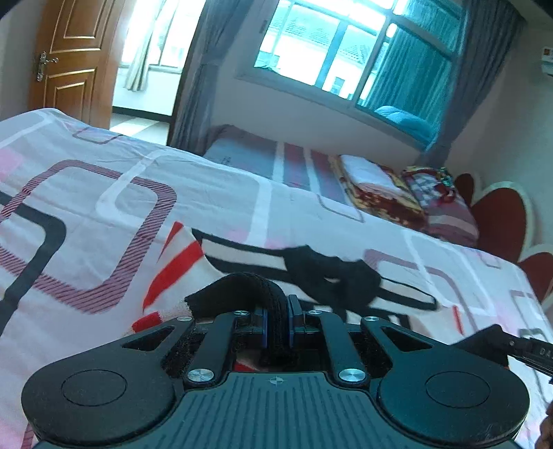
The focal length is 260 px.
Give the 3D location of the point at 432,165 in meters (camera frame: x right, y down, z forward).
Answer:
(1.286, -0.638, 1.830)

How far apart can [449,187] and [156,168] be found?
68.77 inches

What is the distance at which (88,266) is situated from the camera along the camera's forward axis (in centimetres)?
21.4

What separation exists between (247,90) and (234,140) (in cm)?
43.0

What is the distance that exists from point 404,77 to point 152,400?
3.542m

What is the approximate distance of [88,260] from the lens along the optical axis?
21.8 centimetres

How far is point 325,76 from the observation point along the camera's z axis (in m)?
1.824

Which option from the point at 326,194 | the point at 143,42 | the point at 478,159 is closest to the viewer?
the point at 326,194

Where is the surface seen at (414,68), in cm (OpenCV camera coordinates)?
(166.3, -212.5, 232.2)

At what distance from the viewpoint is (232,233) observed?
337mm

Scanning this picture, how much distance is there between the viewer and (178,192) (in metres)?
0.366

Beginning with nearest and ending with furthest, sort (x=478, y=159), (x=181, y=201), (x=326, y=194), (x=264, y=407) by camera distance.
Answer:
(x=264, y=407), (x=181, y=201), (x=326, y=194), (x=478, y=159)

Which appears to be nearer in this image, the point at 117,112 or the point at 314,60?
the point at 314,60

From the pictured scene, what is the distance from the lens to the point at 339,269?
1.137ft

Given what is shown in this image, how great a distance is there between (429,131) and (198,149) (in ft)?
6.739

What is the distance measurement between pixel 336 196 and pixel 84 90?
1.926 metres

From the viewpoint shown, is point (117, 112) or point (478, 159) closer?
point (478, 159)

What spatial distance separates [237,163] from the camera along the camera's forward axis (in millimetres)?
1238

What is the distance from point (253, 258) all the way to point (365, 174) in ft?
4.148

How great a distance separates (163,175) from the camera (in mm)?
385

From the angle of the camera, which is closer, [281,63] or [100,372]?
[100,372]

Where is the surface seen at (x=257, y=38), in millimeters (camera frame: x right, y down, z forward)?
(-158, -1395, 1366)

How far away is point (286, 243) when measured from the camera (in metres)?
0.361
